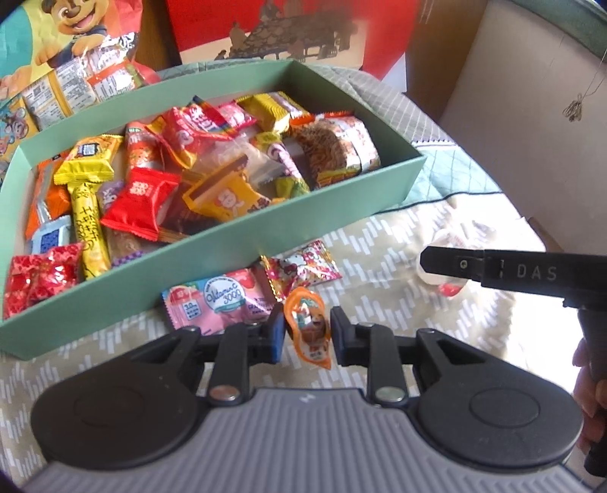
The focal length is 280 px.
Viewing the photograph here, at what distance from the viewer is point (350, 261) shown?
0.732 ft

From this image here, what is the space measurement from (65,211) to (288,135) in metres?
0.22

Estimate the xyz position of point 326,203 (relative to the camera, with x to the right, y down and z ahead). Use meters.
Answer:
(0.014, -0.028, 0.192)

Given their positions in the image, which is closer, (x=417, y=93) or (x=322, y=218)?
(x=322, y=218)

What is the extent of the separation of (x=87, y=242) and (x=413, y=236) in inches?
10.74

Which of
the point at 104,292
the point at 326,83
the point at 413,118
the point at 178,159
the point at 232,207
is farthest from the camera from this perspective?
the point at 413,118

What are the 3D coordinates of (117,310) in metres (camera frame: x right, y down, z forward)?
(-0.123, 0.044, 0.152)

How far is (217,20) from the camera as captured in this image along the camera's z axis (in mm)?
318

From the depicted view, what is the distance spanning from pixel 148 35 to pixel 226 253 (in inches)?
15.22

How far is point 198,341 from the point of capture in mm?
90

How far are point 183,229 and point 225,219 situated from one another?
1.56 inches

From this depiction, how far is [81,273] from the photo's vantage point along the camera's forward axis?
153 mm

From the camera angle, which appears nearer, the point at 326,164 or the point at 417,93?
the point at 326,164

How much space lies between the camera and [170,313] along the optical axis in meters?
0.16

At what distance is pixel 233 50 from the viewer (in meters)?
0.38

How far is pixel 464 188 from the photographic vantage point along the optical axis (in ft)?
0.95

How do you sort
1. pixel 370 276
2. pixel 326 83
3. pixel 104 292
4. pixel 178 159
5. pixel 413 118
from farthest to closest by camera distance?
pixel 413 118 → pixel 326 83 → pixel 178 159 → pixel 370 276 → pixel 104 292

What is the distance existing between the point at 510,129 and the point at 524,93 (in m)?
0.18

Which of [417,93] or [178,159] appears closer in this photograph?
[178,159]

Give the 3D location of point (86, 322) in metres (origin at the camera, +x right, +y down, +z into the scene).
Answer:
(-0.146, 0.053, 0.140)

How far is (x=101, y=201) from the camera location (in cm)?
19.9

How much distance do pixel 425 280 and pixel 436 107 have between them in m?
1.20

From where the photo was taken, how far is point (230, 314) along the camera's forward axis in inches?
6.90
